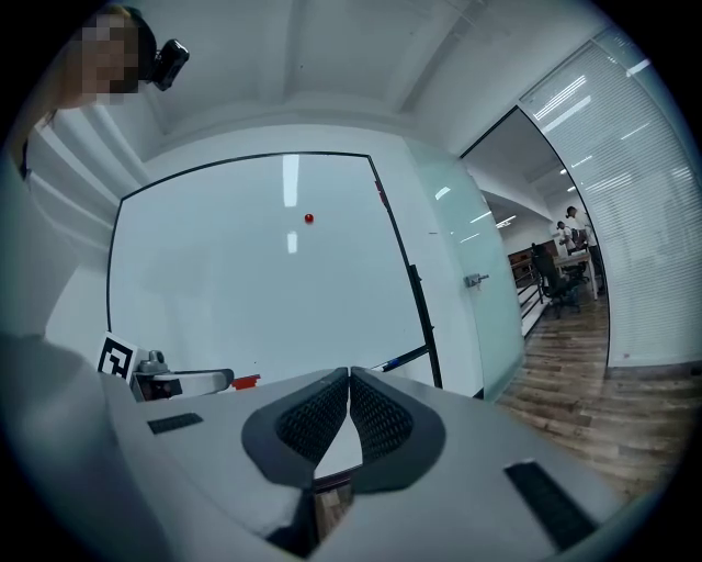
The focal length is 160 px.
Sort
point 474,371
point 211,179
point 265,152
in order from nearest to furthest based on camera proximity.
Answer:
point 211,179
point 265,152
point 474,371

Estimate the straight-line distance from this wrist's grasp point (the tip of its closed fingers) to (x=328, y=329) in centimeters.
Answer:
40.2

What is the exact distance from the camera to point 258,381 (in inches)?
16.00

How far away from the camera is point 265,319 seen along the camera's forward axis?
44.8 cm

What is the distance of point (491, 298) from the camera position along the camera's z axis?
1.043 meters

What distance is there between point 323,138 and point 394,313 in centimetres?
132.1

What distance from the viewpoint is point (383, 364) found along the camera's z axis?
513 millimetres

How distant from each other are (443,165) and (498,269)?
3.500ft

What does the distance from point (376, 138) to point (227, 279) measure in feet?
5.106

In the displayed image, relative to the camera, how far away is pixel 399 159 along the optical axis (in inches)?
45.96

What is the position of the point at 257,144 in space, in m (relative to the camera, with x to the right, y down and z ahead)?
(-0.655, -0.979, 0.855)

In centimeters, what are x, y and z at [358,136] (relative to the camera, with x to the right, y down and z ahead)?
(5.4, -122.4, 109.9)

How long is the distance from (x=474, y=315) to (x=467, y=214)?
83.2 centimetres

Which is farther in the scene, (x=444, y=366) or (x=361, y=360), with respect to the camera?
(x=444, y=366)

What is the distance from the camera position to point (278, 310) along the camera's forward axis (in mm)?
464

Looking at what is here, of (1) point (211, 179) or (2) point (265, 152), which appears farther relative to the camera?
(2) point (265, 152)

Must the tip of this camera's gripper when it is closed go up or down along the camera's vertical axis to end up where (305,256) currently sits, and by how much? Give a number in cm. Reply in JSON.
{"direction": "up", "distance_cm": 14.5}

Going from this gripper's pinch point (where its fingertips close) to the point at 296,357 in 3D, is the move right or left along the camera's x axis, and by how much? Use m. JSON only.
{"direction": "left", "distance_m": 0.154}

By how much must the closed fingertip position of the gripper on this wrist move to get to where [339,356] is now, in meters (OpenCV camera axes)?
(-0.030, 0.166, 0.381)

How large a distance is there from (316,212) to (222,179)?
0.404 metres

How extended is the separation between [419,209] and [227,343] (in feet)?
4.353

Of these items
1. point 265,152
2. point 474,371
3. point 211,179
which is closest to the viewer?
point 211,179

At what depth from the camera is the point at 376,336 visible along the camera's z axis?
534 millimetres

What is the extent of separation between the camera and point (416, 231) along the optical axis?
3.462 feet

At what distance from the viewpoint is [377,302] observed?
56.0 centimetres

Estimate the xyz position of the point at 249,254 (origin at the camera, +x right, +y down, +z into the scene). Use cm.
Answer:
(-31.8, -9.7, 46.7)

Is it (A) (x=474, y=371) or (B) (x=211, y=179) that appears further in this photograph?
(A) (x=474, y=371)
